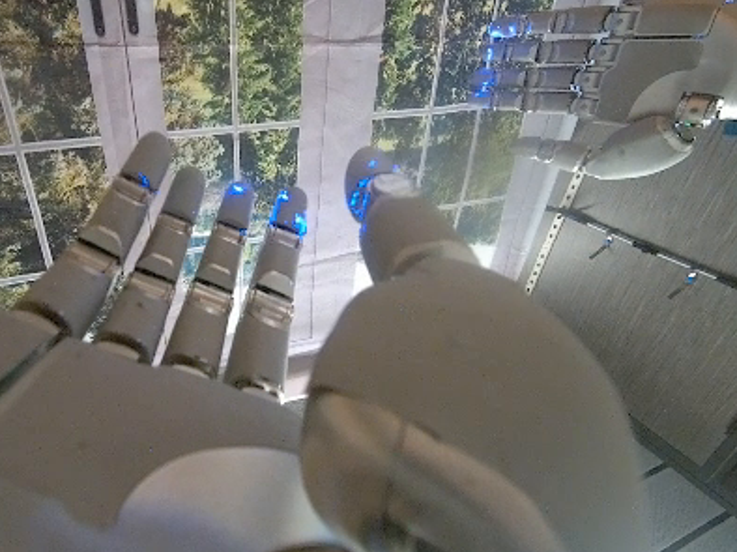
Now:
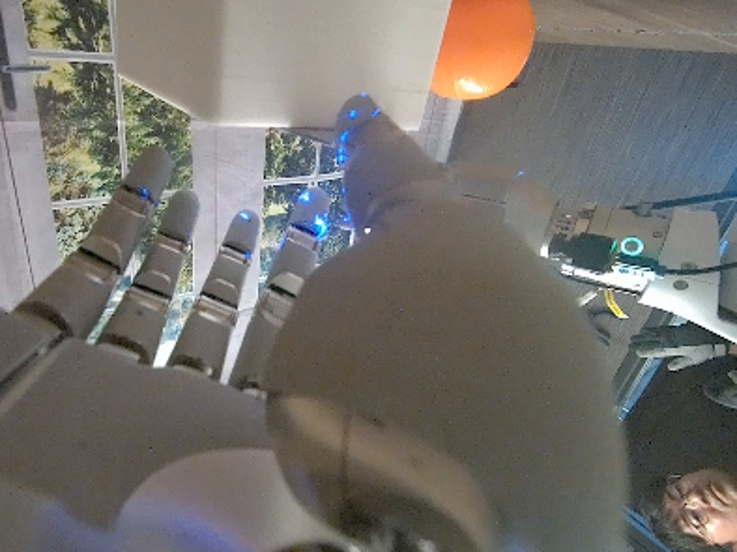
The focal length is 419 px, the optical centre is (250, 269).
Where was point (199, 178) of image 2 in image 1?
[307, 110]
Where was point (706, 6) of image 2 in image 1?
out of view
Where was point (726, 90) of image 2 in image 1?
out of view
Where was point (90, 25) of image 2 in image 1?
out of view
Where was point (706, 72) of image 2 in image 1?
out of view
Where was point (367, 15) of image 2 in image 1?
out of view
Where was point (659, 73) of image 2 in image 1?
out of view
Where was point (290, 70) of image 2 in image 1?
out of view
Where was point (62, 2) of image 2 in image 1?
out of view
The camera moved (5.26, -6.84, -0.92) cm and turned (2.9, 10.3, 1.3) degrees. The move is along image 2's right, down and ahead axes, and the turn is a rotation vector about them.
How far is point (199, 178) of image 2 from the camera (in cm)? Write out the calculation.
Same point in image 1: (307, 110)
Lens distortion: small, but non-square pixels can throw off triangulation
Depth by eye ≈ 74.7 cm
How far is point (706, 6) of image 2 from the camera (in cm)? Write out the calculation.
Same point in image 1: out of view, so can't triangulate
Depth by eye ≈ 29.4 cm
